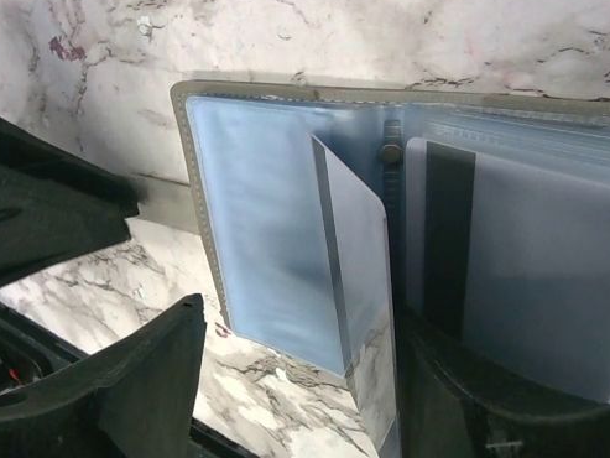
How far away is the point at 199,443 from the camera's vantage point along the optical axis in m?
0.311

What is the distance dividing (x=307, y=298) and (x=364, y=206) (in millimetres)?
53

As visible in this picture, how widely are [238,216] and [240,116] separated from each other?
0.034m

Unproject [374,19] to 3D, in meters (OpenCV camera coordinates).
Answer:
(0.017, -0.051, 0.119)

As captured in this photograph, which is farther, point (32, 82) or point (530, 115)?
point (32, 82)

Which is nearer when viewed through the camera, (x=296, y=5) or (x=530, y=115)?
(x=530, y=115)

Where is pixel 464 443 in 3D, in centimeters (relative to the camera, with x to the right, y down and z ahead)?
(2.2, 3.0, 6.6)

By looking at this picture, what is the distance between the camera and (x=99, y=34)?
7.23 inches

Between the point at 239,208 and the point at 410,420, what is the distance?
0.085 meters

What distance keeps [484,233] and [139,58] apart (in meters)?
0.136

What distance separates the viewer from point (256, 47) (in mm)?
143

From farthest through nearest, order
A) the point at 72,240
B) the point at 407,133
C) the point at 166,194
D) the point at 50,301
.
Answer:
1. the point at 50,301
2. the point at 166,194
3. the point at 72,240
4. the point at 407,133

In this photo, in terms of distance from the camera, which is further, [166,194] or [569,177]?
[166,194]

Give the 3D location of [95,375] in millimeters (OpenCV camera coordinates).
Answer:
(-38, 26, 87)

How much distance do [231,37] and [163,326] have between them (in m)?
0.087

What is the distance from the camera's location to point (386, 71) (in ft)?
0.402

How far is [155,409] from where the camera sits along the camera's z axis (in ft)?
0.327

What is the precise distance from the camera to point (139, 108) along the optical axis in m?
0.189

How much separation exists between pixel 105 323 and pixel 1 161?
0.149 metres

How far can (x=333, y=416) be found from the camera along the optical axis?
0.661 ft

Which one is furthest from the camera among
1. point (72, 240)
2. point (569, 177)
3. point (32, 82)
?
point (32, 82)

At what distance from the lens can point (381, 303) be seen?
0.120m

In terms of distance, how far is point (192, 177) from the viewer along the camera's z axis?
18.0 centimetres
